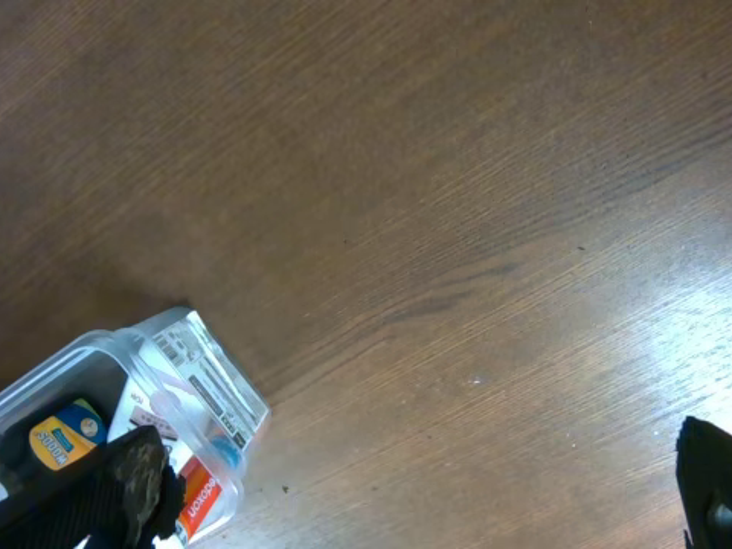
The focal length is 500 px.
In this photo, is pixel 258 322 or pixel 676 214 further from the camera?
pixel 258 322

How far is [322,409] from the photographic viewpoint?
1.234 ft

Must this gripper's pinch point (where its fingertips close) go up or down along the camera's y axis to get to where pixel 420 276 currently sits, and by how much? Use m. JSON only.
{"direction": "up", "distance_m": 0.033}

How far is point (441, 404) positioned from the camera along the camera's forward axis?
1.186ft

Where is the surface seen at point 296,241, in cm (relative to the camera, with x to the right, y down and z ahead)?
(-4.7, -2.3, 34.9)

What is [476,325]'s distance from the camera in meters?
0.344

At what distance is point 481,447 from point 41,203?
1.200 feet

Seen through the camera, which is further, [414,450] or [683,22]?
[414,450]

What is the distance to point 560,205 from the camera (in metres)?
0.317

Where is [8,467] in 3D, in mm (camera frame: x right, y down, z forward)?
(-227, 123, 331)

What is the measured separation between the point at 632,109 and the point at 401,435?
10.84 inches

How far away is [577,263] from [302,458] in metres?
0.251

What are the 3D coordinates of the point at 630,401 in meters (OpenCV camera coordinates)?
(0.190, 0.091, 0.340)

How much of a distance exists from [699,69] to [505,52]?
0.390 feet

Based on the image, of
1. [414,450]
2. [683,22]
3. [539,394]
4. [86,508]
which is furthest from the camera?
[414,450]

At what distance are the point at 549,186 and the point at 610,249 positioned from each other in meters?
0.059

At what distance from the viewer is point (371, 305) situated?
352 mm

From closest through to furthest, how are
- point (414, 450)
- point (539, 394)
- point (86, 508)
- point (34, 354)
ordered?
1. point (86, 508)
2. point (539, 394)
3. point (414, 450)
4. point (34, 354)

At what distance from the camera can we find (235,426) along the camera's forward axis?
328 mm

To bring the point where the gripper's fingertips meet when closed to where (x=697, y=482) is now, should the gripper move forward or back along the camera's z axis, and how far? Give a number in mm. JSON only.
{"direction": "back", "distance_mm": 18}

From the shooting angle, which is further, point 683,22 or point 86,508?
point 683,22

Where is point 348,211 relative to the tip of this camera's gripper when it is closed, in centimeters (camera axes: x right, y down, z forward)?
(-1.8, -7.7, 24.4)

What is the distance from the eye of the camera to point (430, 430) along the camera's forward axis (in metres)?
0.368

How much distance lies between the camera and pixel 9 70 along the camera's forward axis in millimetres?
352

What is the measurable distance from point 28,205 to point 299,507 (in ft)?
0.997

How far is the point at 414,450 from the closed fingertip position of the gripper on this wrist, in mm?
297

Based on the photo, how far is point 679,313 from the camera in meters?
0.321
